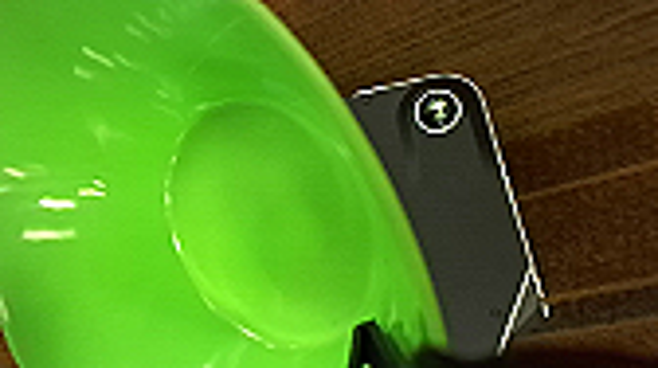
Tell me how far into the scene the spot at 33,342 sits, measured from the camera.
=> 159 mm
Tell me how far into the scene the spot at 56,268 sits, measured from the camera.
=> 164 mm
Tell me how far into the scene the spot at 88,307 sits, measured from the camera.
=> 165 mm
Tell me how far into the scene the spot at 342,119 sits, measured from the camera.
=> 100 mm
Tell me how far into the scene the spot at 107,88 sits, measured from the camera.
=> 152 mm
